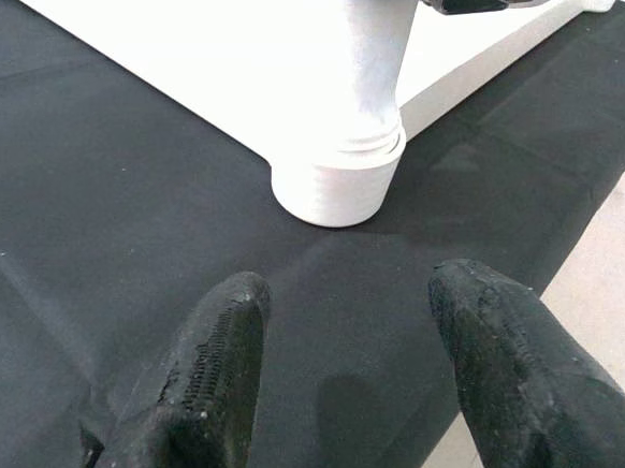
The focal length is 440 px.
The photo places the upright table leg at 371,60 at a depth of 6.1 inches.
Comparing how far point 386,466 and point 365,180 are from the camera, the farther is point 365,180.
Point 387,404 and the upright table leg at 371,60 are 4.9 inches apart.
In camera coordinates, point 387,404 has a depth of 6.2 inches.
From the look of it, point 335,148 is 7.0 inches from the camera.
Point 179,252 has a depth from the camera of 7.5 inches.
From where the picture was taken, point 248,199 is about 8.5 inches away.
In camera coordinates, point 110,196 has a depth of 8.3 inches.
